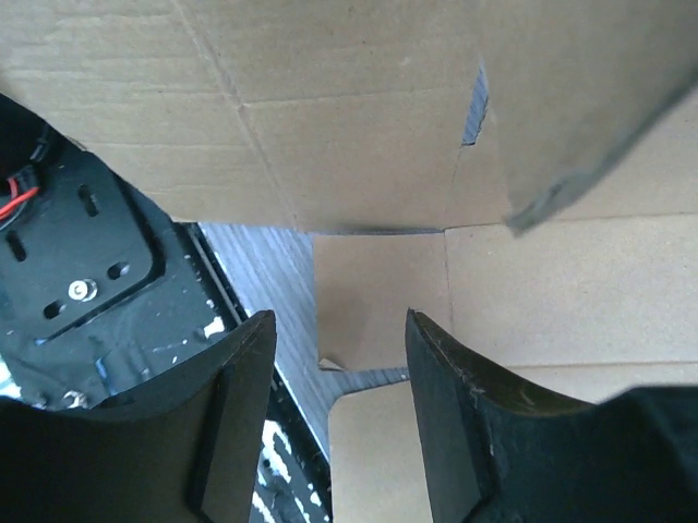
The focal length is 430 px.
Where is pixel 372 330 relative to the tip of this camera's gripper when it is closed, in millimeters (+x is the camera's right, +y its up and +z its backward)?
(15, -10, -37)

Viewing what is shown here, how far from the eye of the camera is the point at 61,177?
0.198m

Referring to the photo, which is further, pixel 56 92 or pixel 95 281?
pixel 95 281

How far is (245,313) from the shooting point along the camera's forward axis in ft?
0.631

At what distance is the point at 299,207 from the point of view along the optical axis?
0.544 ft

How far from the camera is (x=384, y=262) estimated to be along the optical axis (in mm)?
188

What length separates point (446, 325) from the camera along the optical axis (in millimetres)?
184

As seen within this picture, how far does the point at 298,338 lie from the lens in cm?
19.0

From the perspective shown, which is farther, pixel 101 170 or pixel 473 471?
pixel 101 170

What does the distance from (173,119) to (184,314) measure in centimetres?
10.4

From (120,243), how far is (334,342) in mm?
107

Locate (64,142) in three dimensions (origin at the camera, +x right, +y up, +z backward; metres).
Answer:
(-0.130, 0.058, -0.197)

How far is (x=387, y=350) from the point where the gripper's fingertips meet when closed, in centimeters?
4.6

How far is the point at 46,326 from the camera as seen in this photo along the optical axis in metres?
0.196

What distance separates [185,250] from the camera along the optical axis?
19.6 cm

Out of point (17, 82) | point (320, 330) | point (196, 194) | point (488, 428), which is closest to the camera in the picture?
point (488, 428)

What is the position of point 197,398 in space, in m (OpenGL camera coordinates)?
(-0.026, -0.023, -0.075)

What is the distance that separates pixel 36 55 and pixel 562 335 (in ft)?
0.642

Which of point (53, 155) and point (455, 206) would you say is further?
point (53, 155)

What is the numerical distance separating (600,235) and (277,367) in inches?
5.89

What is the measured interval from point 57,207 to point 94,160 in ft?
0.092

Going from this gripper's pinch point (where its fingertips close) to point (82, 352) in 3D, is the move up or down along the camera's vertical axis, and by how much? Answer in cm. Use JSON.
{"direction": "down", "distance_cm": 2.2}

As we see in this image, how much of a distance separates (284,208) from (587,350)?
0.138 meters

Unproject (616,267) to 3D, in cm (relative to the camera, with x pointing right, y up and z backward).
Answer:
(11.5, 0.0, -17.8)

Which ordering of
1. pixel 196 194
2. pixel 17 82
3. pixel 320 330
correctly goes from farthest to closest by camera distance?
pixel 320 330 → pixel 196 194 → pixel 17 82

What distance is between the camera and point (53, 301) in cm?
19.6

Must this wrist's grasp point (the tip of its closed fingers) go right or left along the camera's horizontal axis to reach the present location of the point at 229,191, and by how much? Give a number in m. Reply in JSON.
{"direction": "left", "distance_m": 0.039}
